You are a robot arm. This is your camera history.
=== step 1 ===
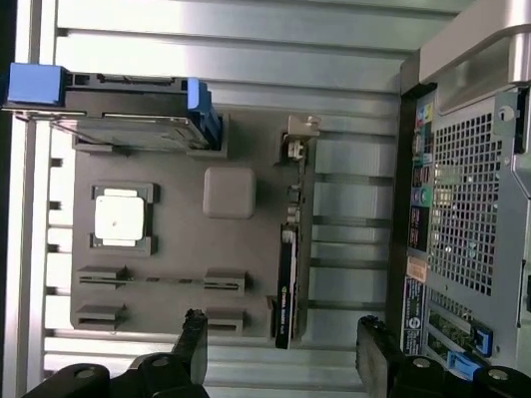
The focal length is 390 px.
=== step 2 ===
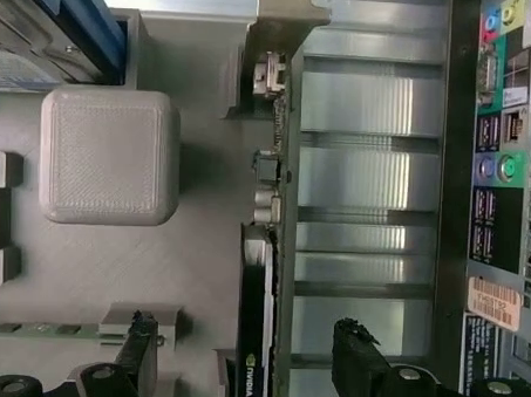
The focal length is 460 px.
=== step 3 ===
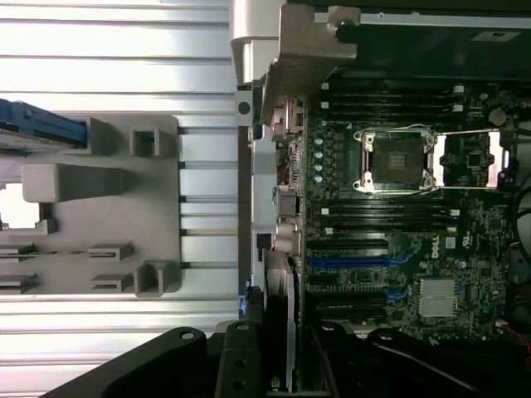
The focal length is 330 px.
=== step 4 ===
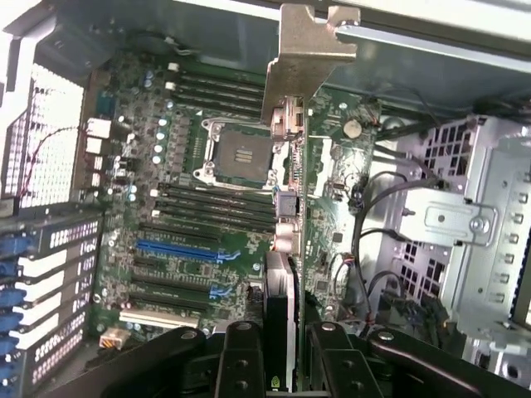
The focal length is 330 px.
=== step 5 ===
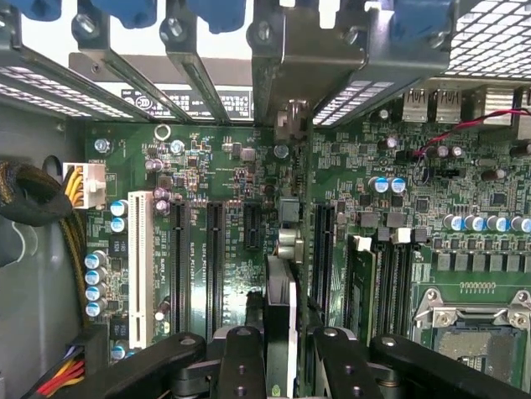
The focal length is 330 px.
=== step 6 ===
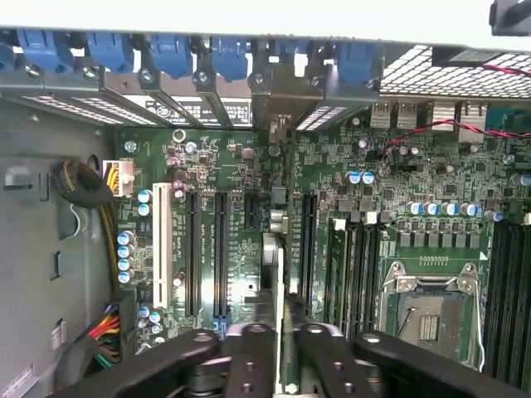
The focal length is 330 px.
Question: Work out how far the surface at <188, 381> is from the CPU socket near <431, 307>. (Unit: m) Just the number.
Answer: 0.211

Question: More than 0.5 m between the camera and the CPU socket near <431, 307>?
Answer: No.

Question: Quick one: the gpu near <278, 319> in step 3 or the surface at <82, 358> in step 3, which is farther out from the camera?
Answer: surface at <82, 358> in step 3

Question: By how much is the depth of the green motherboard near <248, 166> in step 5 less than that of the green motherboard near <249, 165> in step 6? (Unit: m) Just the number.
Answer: 0.043

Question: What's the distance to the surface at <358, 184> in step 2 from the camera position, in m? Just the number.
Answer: 0.253

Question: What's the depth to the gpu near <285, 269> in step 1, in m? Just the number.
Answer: 0.288

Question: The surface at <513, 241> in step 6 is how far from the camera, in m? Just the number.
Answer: 0.239

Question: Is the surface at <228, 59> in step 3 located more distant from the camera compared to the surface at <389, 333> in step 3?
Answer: Yes.

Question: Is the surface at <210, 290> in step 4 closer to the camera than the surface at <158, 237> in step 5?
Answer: No.

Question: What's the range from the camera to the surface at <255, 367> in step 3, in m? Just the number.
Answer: 0.082

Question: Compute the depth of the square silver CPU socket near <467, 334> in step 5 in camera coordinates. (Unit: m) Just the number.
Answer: 0.195

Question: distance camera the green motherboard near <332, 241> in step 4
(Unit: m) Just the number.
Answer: 0.375

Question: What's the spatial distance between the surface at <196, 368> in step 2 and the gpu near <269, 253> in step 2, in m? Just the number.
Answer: 0.108

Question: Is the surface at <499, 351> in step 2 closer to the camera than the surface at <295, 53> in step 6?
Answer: No.

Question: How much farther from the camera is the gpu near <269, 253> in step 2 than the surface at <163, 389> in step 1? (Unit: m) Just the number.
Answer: 0.074

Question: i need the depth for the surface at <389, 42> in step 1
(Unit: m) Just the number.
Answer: 0.367

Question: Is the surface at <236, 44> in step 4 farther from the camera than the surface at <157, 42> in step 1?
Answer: No.

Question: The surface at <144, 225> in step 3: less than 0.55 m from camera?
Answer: Yes.

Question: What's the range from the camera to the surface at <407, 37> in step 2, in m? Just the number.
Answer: 0.251

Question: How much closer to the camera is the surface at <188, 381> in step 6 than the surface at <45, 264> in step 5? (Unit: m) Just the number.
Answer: 0.069

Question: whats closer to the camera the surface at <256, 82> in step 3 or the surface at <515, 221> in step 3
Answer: surface at <256, 82> in step 3

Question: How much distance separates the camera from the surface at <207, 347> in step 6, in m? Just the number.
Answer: 0.096

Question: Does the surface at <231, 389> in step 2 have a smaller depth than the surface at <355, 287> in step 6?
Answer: Yes.

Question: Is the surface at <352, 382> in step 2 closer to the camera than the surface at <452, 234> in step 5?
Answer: Yes.

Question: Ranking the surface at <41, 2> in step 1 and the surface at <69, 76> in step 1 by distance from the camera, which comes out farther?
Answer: surface at <41, 2> in step 1

